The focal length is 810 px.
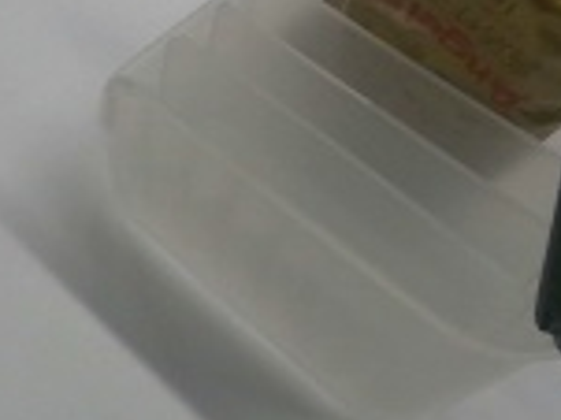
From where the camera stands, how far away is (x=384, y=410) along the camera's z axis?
261 millimetres

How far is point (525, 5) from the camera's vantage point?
0.722ft

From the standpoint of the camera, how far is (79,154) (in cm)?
29.9

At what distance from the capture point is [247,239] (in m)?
0.245

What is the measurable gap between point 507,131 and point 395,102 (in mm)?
34

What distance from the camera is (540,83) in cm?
24.0

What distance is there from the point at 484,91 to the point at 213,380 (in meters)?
0.122

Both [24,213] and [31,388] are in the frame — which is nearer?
[31,388]

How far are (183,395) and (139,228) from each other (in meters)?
0.059

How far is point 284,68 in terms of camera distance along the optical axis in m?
0.261

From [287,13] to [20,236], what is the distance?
4.78 inches

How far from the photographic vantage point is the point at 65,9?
0.333 metres

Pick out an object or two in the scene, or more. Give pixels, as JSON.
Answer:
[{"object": "clear bin", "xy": [347, 299]}]

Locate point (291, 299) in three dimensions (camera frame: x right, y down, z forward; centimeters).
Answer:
(0.2, 2.6, 24.8)

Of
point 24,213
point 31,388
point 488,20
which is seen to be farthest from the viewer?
point 24,213

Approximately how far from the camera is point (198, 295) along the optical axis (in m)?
0.282

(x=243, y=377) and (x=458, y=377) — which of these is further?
(x=243, y=377)

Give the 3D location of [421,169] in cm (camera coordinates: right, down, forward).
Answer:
(4.0, -1.3, 25.4)
